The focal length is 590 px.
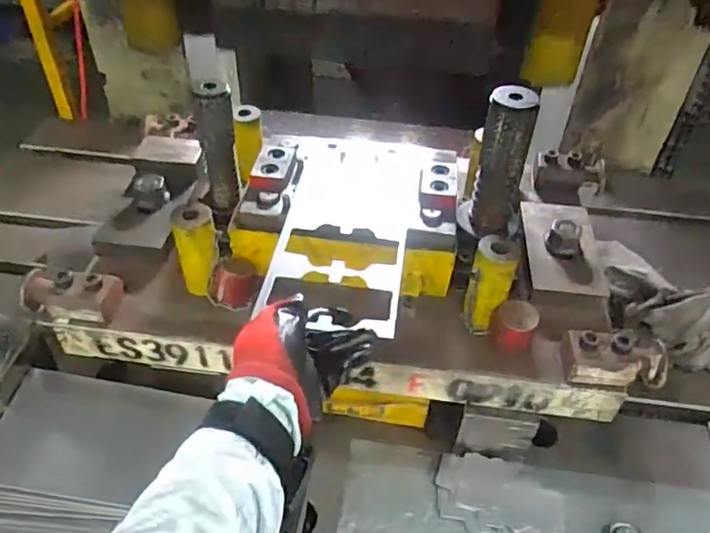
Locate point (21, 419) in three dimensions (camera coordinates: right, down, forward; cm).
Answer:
(-32.3, 14.8, 57.0)

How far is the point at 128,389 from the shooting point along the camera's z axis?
63.9cm

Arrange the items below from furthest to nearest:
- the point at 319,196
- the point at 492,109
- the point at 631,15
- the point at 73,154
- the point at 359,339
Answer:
the point at 73,154 > the point at 631,15 > the point at 319,196 > the point at 492,109 > the point at 359,339

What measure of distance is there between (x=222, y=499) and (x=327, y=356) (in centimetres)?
16.1

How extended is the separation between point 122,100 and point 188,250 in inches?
25.71

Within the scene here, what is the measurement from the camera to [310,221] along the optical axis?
0.597m

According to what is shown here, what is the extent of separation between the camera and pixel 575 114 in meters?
1.025

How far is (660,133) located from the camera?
1010mm

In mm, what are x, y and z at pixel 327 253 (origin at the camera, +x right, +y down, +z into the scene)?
(-30, -14, 632)

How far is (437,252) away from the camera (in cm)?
61.5

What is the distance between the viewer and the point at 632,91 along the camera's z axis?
3.201 ft

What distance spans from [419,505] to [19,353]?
0.431 meters

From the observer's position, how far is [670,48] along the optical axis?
35.87 inches

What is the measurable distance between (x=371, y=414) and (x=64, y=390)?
31.9cm

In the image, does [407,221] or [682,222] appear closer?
[407,221]

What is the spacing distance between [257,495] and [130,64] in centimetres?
94.5

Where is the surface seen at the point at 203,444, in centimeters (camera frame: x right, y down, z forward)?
(-9.0, 10.6, 35.0)

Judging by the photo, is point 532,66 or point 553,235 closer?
point 532,66

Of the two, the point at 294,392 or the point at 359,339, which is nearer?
the point at 294,392

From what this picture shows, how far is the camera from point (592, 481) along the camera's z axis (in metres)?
0.634

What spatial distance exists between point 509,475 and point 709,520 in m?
0.206

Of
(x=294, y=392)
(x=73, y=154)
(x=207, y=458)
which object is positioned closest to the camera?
(x=207, y=458)

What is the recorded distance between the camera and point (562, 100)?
113.0 centimetres
